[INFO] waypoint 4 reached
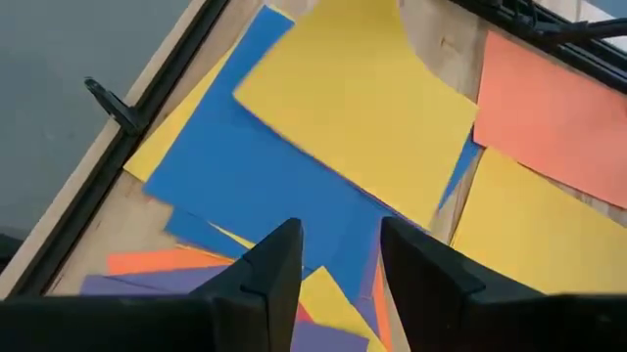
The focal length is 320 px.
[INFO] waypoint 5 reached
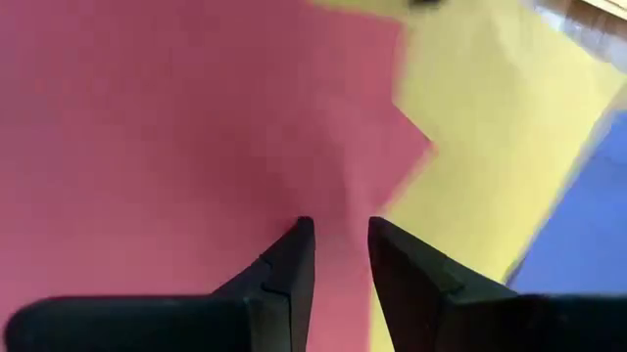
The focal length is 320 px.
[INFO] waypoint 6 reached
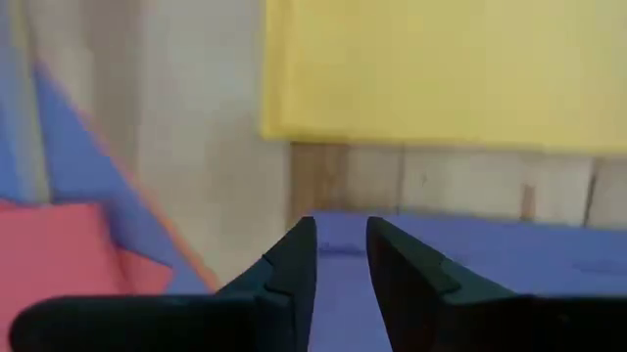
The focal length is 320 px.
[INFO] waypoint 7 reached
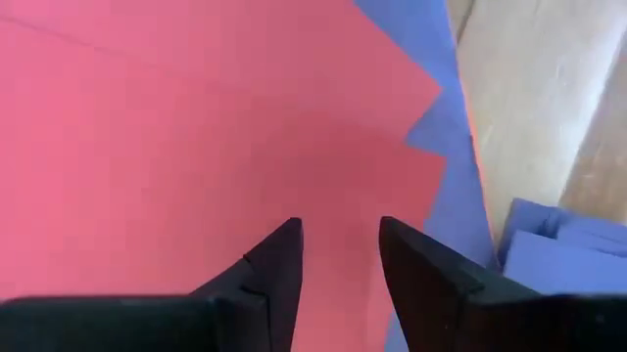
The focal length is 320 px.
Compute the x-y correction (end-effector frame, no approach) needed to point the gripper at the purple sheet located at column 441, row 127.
Correction is 0.042 m right and 0.030 m up.
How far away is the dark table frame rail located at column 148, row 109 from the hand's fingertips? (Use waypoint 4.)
Approximately 0.341 m.
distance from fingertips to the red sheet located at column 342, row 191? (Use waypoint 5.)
About 0.015 m from the red sheet located at column 342, row 191.
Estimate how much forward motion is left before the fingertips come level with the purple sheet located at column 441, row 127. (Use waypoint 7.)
That'd be 0.036 m.
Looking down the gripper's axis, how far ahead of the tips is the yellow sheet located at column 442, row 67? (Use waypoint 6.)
0.066 m more.
